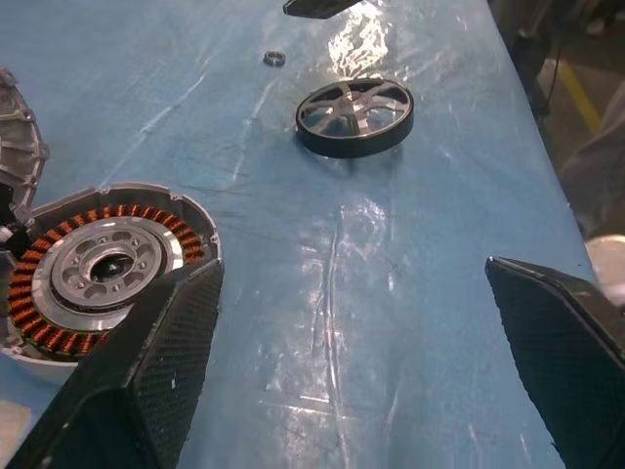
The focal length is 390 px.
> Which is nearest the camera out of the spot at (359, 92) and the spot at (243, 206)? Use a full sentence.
In the comparison between the spot at (359, 92) and the spot at (243, 206), the closer to the camera is the spot at (243, 206).
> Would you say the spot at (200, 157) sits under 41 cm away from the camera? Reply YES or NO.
YES
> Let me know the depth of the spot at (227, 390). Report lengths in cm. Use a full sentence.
The spot at (227, 390) appears at a camera distance of 16.7 cm.
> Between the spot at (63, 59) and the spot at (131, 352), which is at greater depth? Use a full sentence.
As for the spot at (63, 59) and the spot at (131, 352), the farther away is the spot at (63, 59).
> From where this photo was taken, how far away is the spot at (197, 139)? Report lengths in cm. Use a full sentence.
The z-distance from the camera to the spot at (197, 139) is 27.3 cm.
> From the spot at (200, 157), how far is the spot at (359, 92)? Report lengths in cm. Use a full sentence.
A straight line from the spot at (200, 157) to the spot at (359, 92) would be 12.1 cm long.
